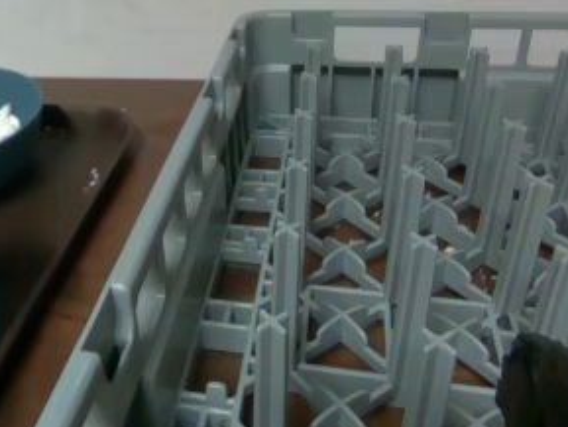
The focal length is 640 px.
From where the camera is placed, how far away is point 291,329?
1.047 feet

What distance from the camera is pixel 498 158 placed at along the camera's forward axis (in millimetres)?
368

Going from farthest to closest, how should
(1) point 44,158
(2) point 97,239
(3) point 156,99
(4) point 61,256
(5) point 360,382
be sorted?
(3) point 156,99 > (1) point 44,158 > (2) point 97,239 > (4) point 61,256 > (5) point 360,382

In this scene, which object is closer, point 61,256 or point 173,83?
point 61,256

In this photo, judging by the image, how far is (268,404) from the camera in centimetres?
24.2

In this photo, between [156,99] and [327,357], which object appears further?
[156,99]

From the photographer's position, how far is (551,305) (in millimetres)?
324

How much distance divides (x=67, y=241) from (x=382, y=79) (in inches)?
10.50

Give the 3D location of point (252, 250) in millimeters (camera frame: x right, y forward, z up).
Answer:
(-20, 378, -21)

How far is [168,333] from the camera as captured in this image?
0.891ft

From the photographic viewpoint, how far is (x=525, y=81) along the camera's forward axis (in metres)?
0.490

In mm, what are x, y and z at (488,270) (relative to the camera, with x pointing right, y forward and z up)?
(111, 381, -31)

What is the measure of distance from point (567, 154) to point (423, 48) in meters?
0.119

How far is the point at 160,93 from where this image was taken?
594mm

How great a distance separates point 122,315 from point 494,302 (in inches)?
7.93

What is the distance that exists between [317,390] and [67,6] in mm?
459

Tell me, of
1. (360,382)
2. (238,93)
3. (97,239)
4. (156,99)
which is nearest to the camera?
(360,382)

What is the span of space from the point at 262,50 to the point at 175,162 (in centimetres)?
22.2

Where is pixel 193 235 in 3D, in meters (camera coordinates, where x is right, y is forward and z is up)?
(-0.045, 0.315, -0.011)

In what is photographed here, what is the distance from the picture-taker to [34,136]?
44.3cm

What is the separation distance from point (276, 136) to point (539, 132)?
18.8 cm

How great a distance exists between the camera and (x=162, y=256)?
262mm

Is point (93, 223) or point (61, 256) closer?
point (61, 256)
